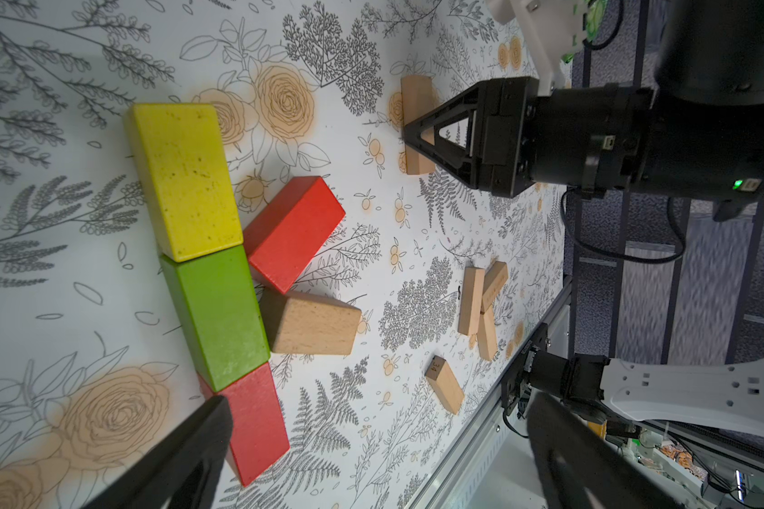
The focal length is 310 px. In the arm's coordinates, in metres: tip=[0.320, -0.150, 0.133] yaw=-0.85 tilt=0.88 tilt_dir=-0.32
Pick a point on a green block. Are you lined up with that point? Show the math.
Green block: pixel (211, 288)
Going straight down, the gripper lands at: (253, 334)
Offset right in the picture ≈ -0.019 m
Offset up in the picture ≈ 0.025 m
Picture right, in the arm's axes = (cos(yaw), sin(yaw)) = (cos(-0.85), sin(-0.85)) = (0.660, -0.751)
Picture up, in the arm's axes = (-sin(yaw), cos(yaw)) = (0.751, 0.660)
Move = offset right · picture right + offset up · picture up = -0.019 · (0.660, -0.751) + 0.025 · (0.751, 0.660) = (0.006, 0.031) m
New position = tip + move = (0.320, -0.150) + (0.006, 0.031) = (0.326, -0.119) m
Distance to move = √(0.006² + 0.031²) = 0.032 m
Lined up (within 0.02 m)? 0.032 ≥ 0.02, so no
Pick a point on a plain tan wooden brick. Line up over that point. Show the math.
Plain tan wooden brick: pixel (311, 324)
Going straight down, the gripper lands at: (253, 334)
Offset right in the picture ≈ 0.035 m
Offset up in the picture ≈ -0.004 m
Picture right, in the arm's axes = (cos(yaw), sin(yaw)) = (cos(-0.85), sin(-0.85)) = (0.660, -0.751)
Picture up, in the arm's axes = (-sin(yaw), cos(yaw)) = (0.751, 0.660)
Move = offset right · picture right + offset up · picture up = 0.035 · (0.660, -0.751) + (-0.004) · (0.751, 0.660) = (0.020, -0.029) m
New position = tip + move = (0.320, -0.150) + (0.020, -0.029) = (0.340, -0.179) m
Distance to move = √(0.020² + (-0.029)²) = 0.035 m
Lined up already (within 0.02 m)? 0.035 ≥ 0.02, so no
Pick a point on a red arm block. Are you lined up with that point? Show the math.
Red arm block: pixel (287, 233)
Going straight down, the gripper lands at: (253, 334)
Offset right in the picture ≈ 0.018 m
Offset up in the picture ≈ 0.047 m
Picture right, in the arm's axes = (cos(yaw), sin(yaw)) = (cos(-0.85), sin(-0.85)) = (0.660, -0.751)
Picture up, in the arm's axes = (-sin(yaw), cos(yaw)) = (0.751, 0.660)
Move = offset right · picture right + offset up · picture up = 0.018 · (0.660, -0.751) + 0.047 · (0.751, 0.660) = (0.047, 0.018) m
New position = tip + move = (0.320, -0.150) + (0.047, 0.018) = (0.367, -0.132) m
Distance to move = √(0.047² + 0.018²) = 0.050 m
Lined up (within 0.02 m)? 0.050 ≥ 0.02, so no
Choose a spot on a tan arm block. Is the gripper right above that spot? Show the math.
Tan arm block: pixel (499, 273)
Going straight down, the gripper lands at: (253, 334)
Offset right in the picture ≈ 0.338 m
Offset up in the picture ≈ -0.019 m, ignoring height (the point only appears above the landing spot because of the viewpoint)
Picture right, in the arm's axes = (cos(yaw), sin(yaw)) = (cos(-0.85), sin(-0.85)) = (0.660, -0.751)
Picture up, in the arm's axes = (-sin(yaw), cos(yaw)) = (0.751, 0.660)
Move = offset right · picture right + offset up · picture up = 0.338 · (0.660, -0.751) + (-0.019) · (0.751, 0.660) = (0.209, -0.266) m
New position = tip + move = (0.320, -0.150) + (0.209, -0.266) = (0.529, -0.416) m
Distance to move = √(0.209² + (-0.266)²) = 0.338 m
Lined up (within 0.02 m)? 0.338 ≥ 0.02, so no
